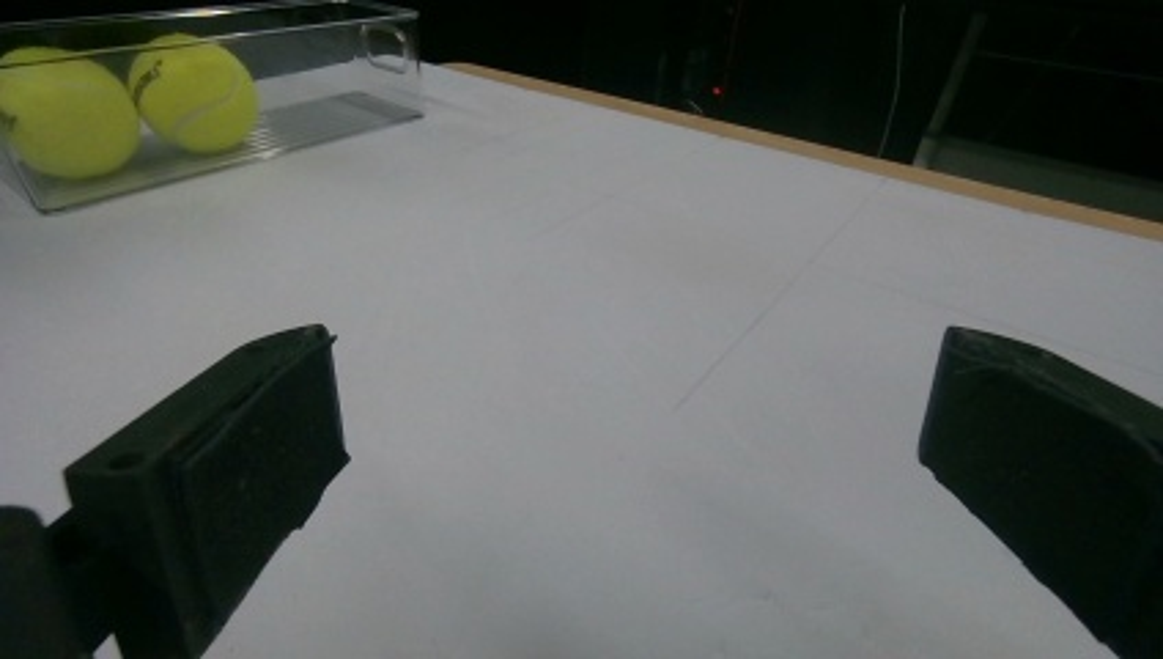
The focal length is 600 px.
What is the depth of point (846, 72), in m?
1.49
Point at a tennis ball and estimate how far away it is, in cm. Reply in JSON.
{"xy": [69, 127], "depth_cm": 29.3}
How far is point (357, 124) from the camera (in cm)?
41.4
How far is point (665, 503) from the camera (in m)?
0.17
